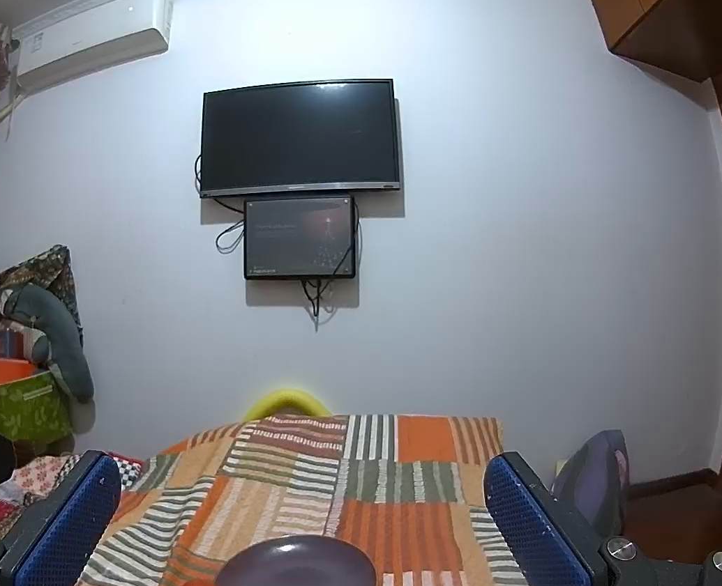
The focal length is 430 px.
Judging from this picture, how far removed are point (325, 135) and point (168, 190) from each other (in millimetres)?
653

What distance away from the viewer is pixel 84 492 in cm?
8.2

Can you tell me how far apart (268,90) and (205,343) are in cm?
100.3

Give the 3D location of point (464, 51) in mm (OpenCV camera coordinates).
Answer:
(451, -998, 1547)

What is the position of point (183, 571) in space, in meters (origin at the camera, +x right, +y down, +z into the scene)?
(-0.215, 0.348, 0.425)

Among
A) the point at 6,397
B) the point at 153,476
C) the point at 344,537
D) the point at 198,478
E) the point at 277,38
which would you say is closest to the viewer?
the point at 344,537

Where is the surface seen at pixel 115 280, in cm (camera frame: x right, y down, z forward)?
(-99.4, -7.1, 156.0)

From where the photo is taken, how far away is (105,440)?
156.1cm

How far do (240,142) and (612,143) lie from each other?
5.002ft

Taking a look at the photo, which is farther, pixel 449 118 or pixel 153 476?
pixel 449 118

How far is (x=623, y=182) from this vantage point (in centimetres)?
154.8

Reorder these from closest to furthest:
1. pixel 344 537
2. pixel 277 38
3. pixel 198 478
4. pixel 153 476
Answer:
pixel 344 537 < pixel 198 478 < pixel 153 476 < pixel 277 38

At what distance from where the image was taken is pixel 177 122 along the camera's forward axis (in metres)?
1.555

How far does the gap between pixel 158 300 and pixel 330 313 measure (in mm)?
679

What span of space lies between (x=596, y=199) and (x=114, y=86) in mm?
2111

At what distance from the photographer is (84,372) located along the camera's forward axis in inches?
57.91

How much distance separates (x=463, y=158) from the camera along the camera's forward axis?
5.091ft

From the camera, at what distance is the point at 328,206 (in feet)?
4.843

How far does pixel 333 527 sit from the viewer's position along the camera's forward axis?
1.858 ft

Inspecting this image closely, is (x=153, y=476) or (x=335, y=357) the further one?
(x=335, y=357)

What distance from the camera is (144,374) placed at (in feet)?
5.124

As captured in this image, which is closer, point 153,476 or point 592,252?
point 153,476

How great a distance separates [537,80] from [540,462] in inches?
61.41
